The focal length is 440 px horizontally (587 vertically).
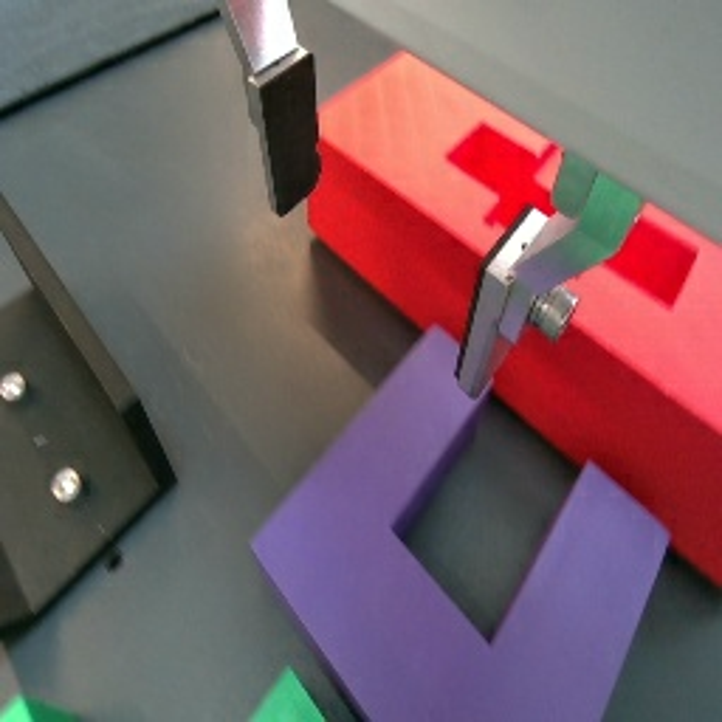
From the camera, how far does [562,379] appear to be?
0.172m

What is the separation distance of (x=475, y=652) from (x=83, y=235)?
0.843 feet

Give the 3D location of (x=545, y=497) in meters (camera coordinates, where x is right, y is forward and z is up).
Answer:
(0.081, 0.184, -0.043)

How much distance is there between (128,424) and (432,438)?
0.106 metres

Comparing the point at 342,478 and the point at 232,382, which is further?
the point at 232,382

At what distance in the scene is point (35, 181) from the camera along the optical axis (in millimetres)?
273

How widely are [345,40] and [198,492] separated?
0.316 meters

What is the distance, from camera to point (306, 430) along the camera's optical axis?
0.196m

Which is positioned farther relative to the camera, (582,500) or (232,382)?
(232,382)

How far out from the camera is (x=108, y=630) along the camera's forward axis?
0.156 metres

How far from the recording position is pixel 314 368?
0.212m

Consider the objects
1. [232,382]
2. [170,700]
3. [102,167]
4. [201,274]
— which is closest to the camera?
[170,700]

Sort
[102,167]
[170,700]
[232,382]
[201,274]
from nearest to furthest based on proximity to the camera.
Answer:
[170,700]
[232,382]
[201,274]
[102,167]

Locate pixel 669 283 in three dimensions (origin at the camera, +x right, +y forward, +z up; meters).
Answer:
(0.139, 0.191, 0.025)

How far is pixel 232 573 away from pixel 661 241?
0.204 metres

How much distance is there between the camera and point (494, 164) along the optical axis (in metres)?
0.225

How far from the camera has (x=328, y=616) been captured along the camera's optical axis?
13.2cm

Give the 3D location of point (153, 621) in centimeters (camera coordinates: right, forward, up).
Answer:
(-7.2, 15.8, -7.1)

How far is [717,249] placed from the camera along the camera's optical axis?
7.01 inches

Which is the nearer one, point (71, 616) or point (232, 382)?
point (71, 616)

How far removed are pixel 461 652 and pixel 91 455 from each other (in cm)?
15.3

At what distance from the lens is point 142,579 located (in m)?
0.164

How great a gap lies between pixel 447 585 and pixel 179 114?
29.3 cm
